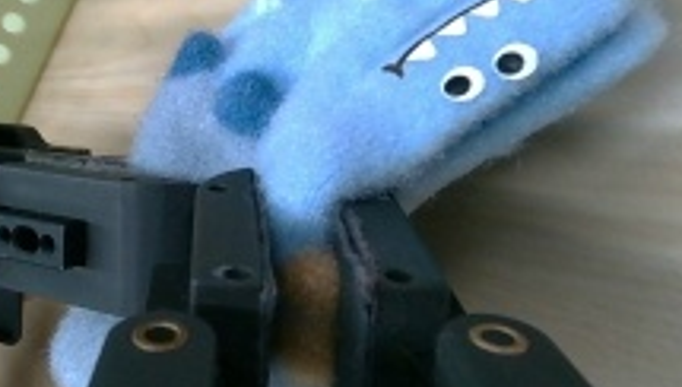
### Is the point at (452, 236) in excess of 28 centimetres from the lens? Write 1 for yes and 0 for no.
0

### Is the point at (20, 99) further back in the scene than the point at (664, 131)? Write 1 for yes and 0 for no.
1

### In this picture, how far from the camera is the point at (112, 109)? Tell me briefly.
Its depth is about 24.2 centimetres.

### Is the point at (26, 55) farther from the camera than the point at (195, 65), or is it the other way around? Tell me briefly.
The point at (26, 55), by depth.

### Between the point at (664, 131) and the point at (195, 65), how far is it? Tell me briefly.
Looks like 7.8 centimetres.

